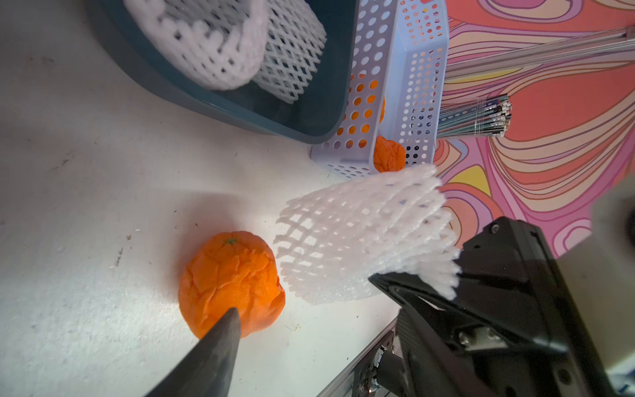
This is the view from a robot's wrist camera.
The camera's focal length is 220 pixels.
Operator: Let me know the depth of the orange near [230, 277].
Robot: Approximately 139mm.
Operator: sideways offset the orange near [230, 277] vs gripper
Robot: Probably 55mm to the left.
